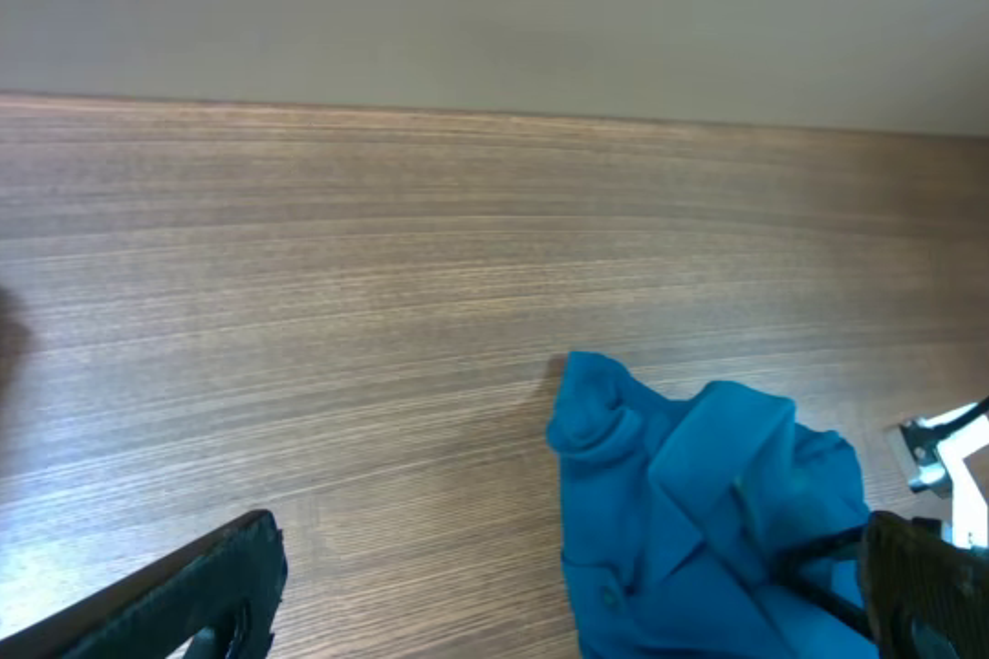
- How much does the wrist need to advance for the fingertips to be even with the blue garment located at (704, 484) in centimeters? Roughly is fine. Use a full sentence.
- Depth-wise, along the approach, the blue garment lies in front of the fingers by 22 centimetres.
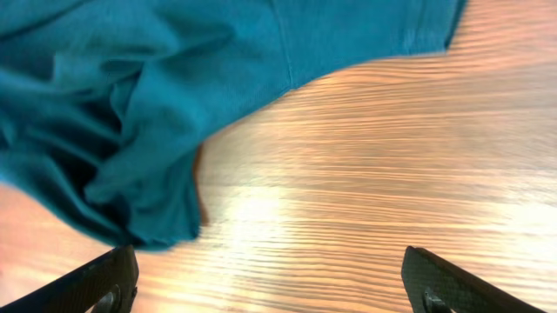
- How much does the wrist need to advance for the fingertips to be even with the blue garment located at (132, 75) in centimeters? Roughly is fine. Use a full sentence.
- Depth-wise, along the approach, the blue garment lies in front of the fingers by 21 centimetres.
